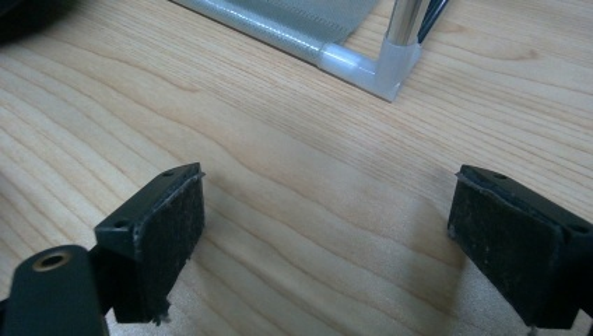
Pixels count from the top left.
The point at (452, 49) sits 5 in from the camera.
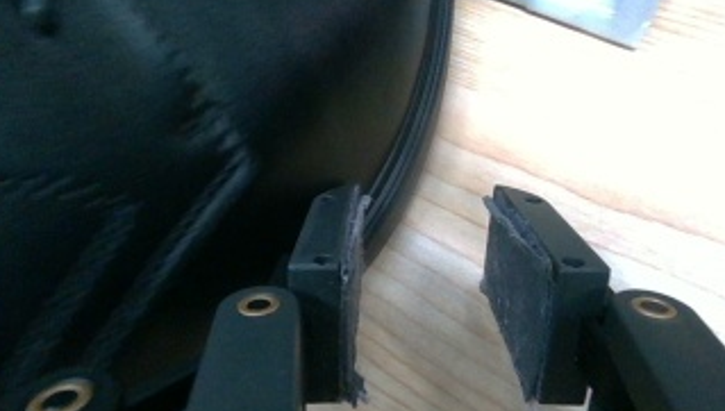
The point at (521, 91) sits 6 in from the camera.
